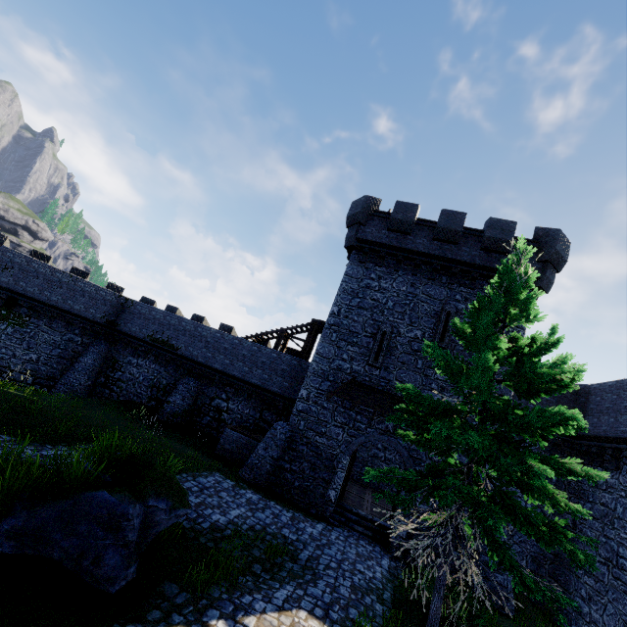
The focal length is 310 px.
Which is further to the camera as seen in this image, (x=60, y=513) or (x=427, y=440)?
(x=427, y=440)

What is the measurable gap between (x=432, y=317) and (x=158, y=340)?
62.3 ft

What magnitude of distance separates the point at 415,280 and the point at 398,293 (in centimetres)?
122

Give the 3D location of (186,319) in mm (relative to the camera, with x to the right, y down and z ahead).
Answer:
(-9384, 471, 23188)

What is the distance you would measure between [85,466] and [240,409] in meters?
14.5

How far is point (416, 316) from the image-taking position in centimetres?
1688

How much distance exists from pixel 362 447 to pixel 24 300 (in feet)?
85.2

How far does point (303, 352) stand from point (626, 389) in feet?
53.5

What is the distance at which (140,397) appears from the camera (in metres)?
22.5

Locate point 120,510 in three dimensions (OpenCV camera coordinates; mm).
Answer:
(-3744, 3820, 6066)

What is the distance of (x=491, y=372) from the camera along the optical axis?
267 inches

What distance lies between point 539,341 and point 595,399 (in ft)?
36.7

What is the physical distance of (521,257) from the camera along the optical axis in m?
8.52

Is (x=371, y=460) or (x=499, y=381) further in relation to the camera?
(x=371, y=460)

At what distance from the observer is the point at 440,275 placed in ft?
56.9

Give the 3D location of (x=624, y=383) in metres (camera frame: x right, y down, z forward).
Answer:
(13.36, 3.01, 13.46)

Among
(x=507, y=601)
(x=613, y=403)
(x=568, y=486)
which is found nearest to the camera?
(x=507, y=601)

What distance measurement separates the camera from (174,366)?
22.7 m

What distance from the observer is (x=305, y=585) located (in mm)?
8617

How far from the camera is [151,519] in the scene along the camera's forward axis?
677 cm

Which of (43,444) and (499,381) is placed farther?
(43,444)

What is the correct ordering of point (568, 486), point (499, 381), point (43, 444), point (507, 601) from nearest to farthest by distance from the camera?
1. point (499, 381)
2. point (43, 444)
3. point (507, 601)
4. point (568, 486)

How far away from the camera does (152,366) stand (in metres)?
23.0
